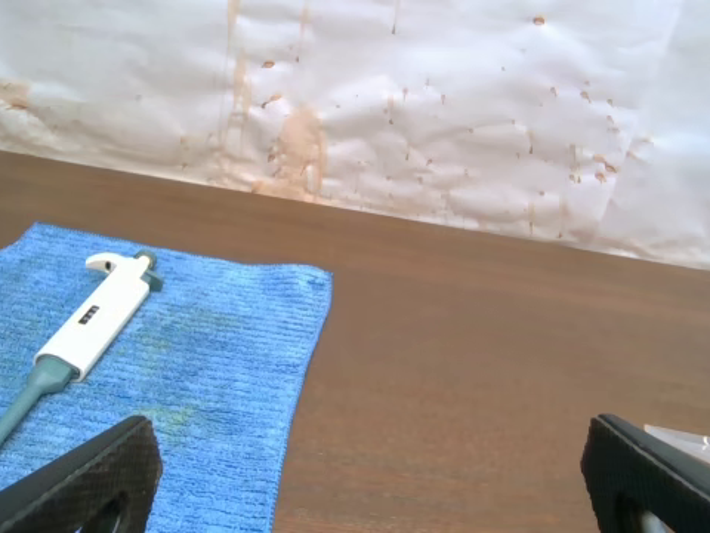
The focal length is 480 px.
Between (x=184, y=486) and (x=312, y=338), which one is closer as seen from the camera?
(x=184, y=486)

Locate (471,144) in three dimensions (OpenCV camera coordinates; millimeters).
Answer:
(141, -148, 579)

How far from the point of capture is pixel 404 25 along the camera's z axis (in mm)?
529

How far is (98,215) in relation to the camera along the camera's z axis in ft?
1.677

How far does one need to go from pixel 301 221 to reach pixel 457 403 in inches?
12.04

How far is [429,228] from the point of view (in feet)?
2.000

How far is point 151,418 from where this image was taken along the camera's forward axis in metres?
0.295

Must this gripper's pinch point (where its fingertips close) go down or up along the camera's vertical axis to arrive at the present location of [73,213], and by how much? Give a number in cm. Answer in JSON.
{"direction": "up", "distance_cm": 9.2}

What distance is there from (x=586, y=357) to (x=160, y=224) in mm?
441

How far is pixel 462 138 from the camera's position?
576mm

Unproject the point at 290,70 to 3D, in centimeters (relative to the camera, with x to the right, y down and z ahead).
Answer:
(-7.4, -22.7, 55.7)

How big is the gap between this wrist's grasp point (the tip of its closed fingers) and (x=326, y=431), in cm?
22.5

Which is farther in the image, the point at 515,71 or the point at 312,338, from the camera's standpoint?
the point at 515,71

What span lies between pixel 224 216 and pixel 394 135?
224mm

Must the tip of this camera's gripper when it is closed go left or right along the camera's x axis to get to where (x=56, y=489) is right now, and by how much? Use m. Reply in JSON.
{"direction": "left", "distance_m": 0.046}

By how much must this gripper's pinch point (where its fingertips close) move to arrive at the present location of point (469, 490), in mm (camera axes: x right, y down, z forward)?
(68, 98, 189)

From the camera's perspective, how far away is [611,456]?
0.266 feet

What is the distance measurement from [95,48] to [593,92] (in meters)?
0.580

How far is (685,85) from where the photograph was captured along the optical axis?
1.747ft

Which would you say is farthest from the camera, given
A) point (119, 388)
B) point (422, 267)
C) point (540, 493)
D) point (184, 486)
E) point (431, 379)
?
point (422, 267)

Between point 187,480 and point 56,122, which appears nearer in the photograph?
point 187,480

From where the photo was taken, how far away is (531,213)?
61.1 centimetres

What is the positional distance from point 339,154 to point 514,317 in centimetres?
29.0

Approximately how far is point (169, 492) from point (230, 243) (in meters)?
0.287

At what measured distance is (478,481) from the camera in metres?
0.291

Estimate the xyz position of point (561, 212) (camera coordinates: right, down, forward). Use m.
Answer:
(0.263, -0.069, 0.606)

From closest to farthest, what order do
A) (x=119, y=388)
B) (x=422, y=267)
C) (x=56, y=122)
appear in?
(x=119, y=388) → (x=422, y=267) → (x=56, y=122)
